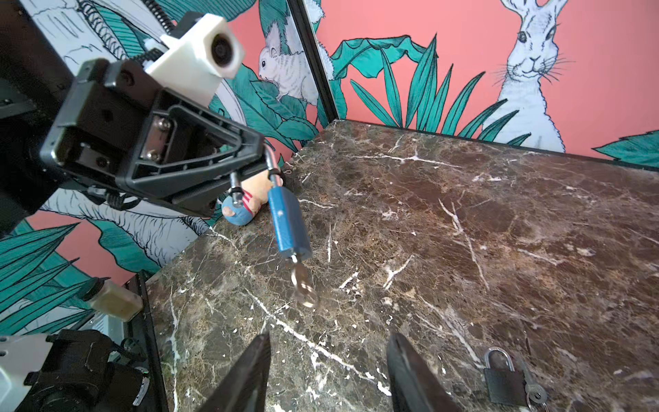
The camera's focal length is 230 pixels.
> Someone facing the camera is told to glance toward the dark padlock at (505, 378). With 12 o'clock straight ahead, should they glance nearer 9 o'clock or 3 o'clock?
9 o'clock.
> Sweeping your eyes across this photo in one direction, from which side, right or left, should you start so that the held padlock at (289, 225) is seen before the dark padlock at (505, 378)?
Left.
